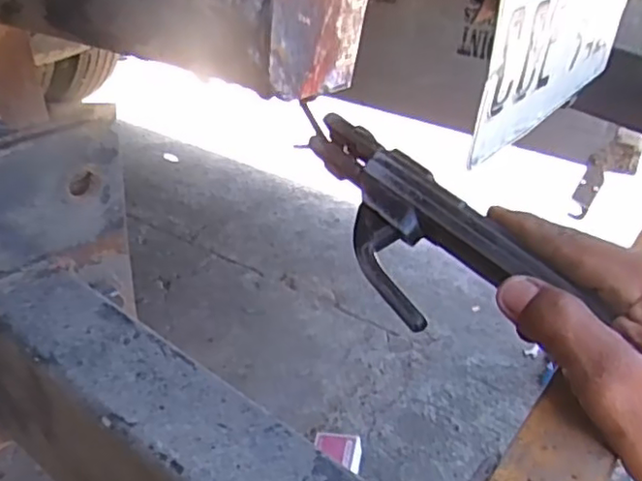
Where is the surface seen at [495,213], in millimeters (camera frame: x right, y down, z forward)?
(85, -13, 315)

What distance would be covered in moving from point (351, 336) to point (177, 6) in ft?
4.120

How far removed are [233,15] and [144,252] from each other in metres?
1.524

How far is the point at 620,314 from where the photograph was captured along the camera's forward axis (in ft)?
0.850

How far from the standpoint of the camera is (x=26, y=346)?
283 millimetres

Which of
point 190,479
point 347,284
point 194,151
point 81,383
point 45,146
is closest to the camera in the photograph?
point 190,479

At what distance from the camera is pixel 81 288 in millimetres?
318

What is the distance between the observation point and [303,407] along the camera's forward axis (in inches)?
48.28

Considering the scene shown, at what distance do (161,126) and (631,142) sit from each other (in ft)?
5.227

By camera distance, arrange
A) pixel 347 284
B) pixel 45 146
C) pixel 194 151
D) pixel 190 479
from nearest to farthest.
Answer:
pixel 190 479
pixel 45 146
pixel 347 284
pixel 194 151

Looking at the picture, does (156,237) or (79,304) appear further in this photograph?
(156,237)

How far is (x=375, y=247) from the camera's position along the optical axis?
0.326 meters

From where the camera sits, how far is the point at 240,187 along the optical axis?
2.021 m

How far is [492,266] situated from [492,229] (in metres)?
0.017

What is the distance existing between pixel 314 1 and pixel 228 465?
165 mm

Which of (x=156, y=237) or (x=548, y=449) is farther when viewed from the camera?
(x=156, y=237)

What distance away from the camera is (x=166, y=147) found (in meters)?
2.247

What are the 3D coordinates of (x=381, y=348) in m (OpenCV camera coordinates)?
(0.131, 0.238, 1.394)

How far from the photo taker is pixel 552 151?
5.484ft

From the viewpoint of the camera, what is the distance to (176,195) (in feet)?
6.337

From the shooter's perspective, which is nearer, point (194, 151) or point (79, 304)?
point (79, 304)

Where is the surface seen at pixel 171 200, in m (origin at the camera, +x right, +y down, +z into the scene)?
(-0.440, -0.115, 1.902)

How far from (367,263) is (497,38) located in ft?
0.549
